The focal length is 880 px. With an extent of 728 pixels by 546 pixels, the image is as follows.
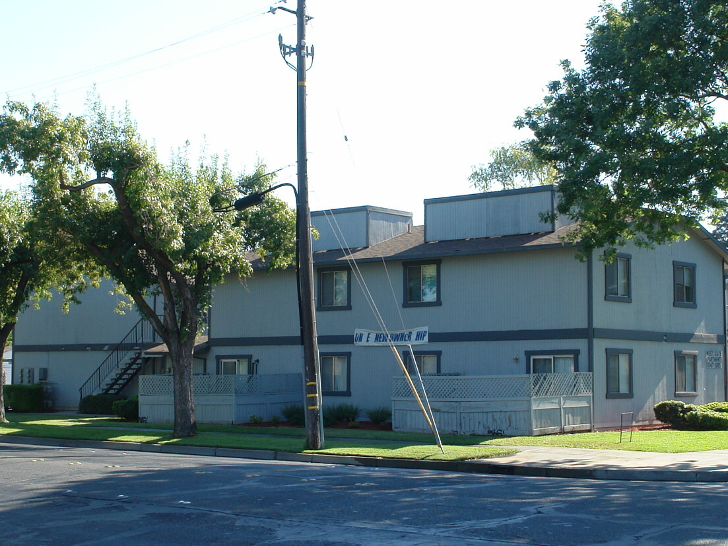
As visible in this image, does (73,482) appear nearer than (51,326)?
Yes

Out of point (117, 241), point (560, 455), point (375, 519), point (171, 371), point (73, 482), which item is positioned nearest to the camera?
point (375, 519)

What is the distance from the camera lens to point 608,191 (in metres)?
20.8

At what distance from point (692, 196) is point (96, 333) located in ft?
92.9

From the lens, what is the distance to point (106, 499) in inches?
487

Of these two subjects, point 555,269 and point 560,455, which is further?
point 555,269

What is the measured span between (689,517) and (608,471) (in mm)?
5916

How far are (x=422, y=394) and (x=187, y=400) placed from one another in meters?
6.52

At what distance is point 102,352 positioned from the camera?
39750mm

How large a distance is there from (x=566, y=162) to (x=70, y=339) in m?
27.7

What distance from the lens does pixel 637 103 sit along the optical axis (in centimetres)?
2014

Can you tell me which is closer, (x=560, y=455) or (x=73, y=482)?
(x=73, y=482)

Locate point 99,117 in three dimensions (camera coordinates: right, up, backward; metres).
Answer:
(-6.79, 3.98, -22.58)

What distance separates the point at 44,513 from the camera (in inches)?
443

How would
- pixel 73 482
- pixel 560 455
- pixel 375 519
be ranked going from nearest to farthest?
pixel 375 519, pixel 73 482, pixel 560 455

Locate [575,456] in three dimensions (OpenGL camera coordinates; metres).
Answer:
(4.45, -3.87, -18.52)

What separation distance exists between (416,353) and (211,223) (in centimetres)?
898

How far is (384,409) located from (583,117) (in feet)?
38.9

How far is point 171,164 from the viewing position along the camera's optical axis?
24.6 metres

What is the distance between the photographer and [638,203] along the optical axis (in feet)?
65.2

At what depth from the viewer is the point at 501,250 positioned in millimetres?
26599

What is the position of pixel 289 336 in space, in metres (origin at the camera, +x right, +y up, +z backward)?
(-2.67, -2.27, -31.52)

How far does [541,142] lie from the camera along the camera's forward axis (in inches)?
845
